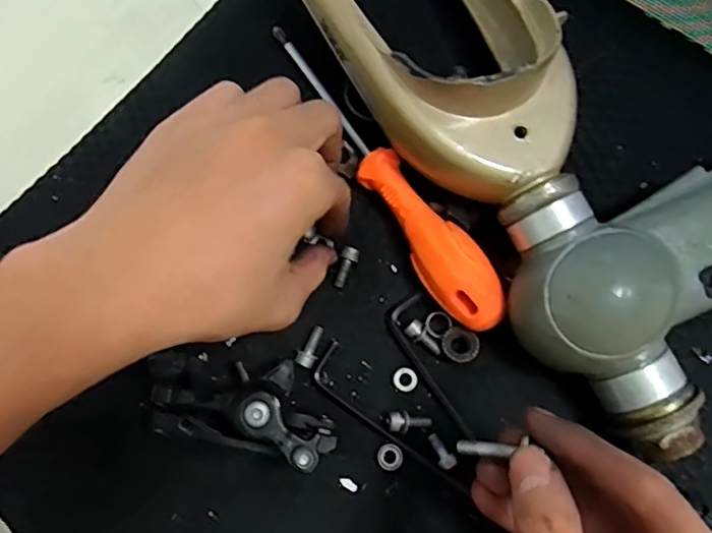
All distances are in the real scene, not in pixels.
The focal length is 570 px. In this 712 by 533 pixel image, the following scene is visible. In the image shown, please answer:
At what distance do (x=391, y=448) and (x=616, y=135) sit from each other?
0.213 metres

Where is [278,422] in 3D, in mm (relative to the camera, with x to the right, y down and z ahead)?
(-33, 67, 246)

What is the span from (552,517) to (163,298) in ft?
0.476

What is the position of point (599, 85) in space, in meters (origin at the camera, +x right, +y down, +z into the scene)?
(0.143, -0.106, 0.337)

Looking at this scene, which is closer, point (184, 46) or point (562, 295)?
point (562, 295)

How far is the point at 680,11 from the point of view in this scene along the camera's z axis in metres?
0.357

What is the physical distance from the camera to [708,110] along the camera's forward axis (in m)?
0.333

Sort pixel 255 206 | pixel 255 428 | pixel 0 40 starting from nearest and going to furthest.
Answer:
pixel 255 206 → pixel 255 428 → pixel 0 40

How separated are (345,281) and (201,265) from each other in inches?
4.34

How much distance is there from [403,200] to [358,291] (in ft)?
0.172

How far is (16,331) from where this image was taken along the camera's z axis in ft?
0.587

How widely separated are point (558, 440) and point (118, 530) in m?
0.204

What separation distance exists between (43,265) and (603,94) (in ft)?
1.000

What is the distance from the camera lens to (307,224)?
0.737ft

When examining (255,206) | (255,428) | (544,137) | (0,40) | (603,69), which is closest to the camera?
(255,206)

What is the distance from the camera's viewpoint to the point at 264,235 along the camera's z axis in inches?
8.30

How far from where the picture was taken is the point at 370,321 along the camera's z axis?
0.978 feet

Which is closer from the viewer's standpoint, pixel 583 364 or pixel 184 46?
pixel 583 364

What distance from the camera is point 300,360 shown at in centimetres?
28.6

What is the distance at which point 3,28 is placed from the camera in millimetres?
845

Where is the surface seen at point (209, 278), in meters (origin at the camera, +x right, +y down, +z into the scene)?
(-0.052, 0.004, 0.203)

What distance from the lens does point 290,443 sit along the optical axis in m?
0.247

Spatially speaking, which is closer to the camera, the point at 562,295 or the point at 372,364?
the point at 562,295
